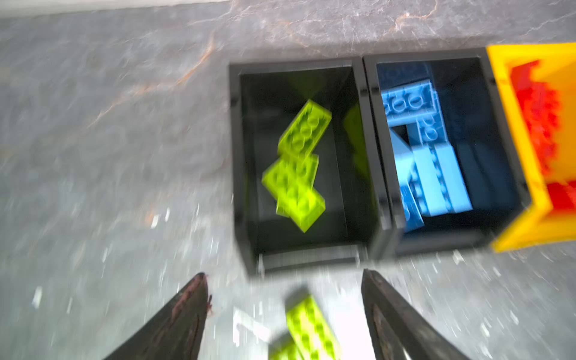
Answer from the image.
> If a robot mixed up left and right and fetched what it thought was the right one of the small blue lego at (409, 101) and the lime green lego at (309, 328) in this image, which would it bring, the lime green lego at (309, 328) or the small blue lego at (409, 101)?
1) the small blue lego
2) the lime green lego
2
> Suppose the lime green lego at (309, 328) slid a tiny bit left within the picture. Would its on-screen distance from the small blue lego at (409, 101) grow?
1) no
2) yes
2
